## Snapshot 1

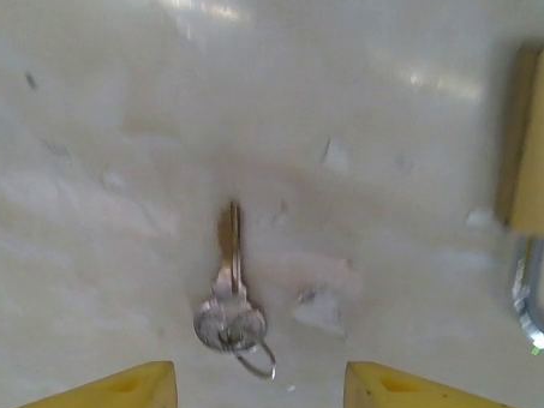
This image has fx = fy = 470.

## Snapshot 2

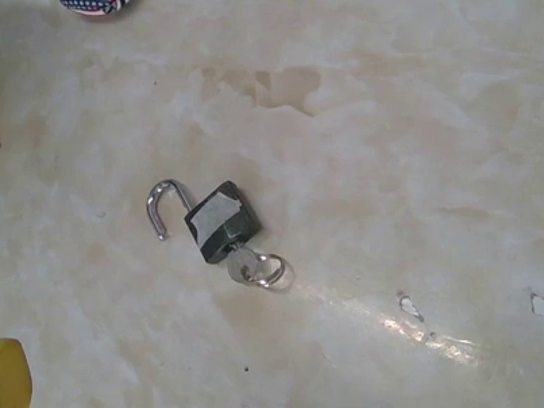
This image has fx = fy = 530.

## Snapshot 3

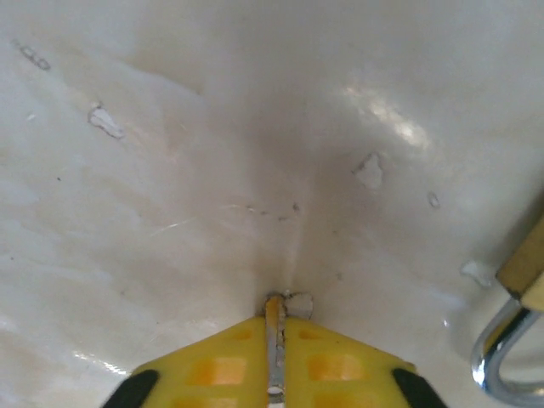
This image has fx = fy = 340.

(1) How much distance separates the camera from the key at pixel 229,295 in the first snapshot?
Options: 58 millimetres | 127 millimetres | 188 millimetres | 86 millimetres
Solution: 127 millimetres
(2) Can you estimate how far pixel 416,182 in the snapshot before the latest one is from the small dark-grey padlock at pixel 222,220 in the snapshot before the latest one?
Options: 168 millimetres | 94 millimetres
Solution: 94 millimetres
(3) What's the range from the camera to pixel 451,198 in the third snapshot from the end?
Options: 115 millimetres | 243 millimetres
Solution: 115 millimetres
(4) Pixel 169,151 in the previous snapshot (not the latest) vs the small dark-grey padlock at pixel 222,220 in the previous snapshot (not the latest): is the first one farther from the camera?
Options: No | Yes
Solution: Yes
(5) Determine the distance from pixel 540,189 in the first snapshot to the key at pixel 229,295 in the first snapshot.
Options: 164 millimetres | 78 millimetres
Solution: 78 millimetres
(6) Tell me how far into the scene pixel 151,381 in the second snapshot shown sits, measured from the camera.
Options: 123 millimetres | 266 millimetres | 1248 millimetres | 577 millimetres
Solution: 266 millimetres
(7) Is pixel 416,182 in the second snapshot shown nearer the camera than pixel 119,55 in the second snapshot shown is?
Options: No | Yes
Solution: Yes
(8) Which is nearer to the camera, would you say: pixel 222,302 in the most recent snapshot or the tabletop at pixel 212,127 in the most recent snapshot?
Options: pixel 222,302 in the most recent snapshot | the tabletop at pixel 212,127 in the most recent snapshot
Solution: the tabletop at pixel 212,127 in the most recent snapshot
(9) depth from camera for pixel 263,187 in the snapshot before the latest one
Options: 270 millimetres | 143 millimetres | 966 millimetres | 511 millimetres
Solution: 270 millimetres
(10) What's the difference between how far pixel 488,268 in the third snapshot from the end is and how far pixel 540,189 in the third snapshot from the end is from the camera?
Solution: 21 millimetres
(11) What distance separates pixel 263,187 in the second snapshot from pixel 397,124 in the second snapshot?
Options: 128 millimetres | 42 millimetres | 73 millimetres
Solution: 73 millimetres
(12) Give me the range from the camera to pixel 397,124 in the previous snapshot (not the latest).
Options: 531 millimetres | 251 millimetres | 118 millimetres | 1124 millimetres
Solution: 251 millimetres
